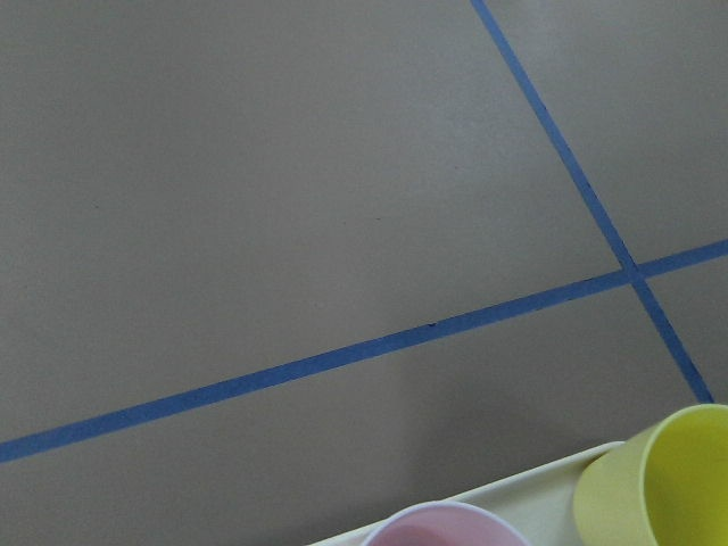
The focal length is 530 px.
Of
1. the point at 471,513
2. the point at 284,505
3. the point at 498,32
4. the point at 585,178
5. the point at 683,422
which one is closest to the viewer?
the point at 471,513

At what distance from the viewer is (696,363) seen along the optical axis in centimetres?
30.6

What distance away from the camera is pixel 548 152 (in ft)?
1.200

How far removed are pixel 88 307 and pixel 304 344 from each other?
0.123 metres

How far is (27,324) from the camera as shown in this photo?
0.290m

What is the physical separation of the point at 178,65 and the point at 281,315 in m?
0.207

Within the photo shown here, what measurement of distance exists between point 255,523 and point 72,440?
10.2 centimetres

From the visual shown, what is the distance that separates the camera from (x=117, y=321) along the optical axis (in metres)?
0.294

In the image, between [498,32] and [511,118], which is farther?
[498,32]

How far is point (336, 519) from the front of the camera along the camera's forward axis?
259 millimetres

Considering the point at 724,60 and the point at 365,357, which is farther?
the point at 724,60

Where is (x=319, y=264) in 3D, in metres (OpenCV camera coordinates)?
(-0.027, -0.007, 0.317)

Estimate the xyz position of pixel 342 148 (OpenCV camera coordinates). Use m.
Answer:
(-0.015, -0.086, 0.355)

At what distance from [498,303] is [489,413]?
0.066 m

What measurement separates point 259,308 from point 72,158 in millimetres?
162

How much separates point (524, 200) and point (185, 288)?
220 millimetres

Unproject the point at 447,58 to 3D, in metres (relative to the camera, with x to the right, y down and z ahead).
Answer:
(0.062, -0.164, 0.398)

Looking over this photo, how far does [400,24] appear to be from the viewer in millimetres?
410

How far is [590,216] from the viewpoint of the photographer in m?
0.346

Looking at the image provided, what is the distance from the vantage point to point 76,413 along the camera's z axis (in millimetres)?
272

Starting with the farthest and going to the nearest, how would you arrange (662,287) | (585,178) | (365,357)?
(585,178) > (662,287) > (365,357)

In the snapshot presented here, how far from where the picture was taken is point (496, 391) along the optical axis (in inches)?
11.47

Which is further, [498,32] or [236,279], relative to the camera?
[498,32]
